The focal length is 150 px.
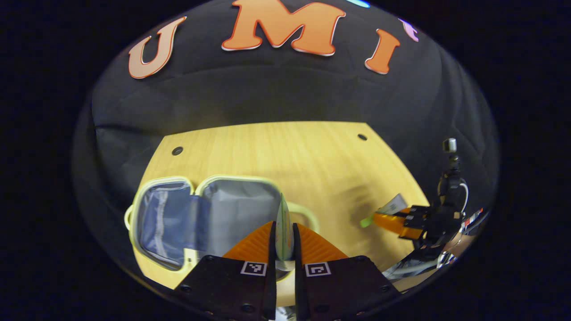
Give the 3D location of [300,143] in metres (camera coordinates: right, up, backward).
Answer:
(0.065, 0.090, -0.565)

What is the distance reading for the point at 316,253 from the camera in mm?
79

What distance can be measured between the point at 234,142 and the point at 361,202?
526mm

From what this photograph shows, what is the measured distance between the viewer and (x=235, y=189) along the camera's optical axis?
1.223 feet

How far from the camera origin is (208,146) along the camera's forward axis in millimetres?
520

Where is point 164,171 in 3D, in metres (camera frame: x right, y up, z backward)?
(-0.465, -0.036, -0.406)

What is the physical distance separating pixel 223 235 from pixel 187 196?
0.152 m

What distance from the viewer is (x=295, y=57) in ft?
1.169

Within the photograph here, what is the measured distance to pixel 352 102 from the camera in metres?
0.564

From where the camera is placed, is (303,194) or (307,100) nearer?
(303,194)

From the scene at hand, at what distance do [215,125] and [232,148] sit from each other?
176mm

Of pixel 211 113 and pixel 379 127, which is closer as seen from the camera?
pixel 211 113

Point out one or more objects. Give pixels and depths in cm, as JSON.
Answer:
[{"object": "green tube", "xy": [283, 227], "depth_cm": 11.1}, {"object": "suitcase", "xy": [205, 214], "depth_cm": 29.9}, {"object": "white tube", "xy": [392, 206], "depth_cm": 22.0}]

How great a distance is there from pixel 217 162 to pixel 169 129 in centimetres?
36.9

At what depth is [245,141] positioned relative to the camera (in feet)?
1.805

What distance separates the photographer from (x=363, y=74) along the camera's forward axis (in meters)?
0.427

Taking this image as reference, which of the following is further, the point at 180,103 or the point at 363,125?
the point at 363,125

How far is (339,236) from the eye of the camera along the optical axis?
0.317 m
